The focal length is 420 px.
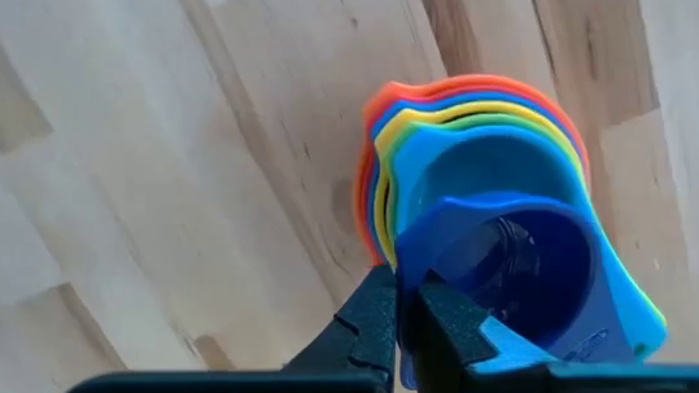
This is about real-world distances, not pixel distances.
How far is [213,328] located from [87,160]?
0.108 metres

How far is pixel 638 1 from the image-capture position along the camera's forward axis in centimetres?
18.2

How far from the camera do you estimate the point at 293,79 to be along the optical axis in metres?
0.196

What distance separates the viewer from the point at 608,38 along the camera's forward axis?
0.186 m

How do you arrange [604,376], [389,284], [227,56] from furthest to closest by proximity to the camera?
[227,56]
[389,284]
[604,376]

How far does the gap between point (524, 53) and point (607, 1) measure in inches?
1.59

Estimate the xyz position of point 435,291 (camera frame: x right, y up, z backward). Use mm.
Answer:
(18, -20, -85)

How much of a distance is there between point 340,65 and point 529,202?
4.75 inches

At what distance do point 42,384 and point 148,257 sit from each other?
0.111 metres

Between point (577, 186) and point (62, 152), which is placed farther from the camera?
point (62, 152)

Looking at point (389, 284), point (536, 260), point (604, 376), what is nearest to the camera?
point (604, 376)

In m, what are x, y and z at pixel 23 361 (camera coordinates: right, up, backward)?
(-0.188, -0.095, -0.242)

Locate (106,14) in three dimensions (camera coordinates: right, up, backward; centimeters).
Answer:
(-10.8, 8.1, -19.1)

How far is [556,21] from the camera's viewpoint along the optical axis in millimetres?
185

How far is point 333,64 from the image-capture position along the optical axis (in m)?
0.194

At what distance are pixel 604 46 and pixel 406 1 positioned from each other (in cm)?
9.2

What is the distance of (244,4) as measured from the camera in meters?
0.188

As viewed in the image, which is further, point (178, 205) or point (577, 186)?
point (178, 205)

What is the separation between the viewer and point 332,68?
0.194 m

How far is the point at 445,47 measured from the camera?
190 millimetres

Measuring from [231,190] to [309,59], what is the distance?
0.074m

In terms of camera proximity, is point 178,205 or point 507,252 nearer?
point 507,252

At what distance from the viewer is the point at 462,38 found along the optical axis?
189 mm
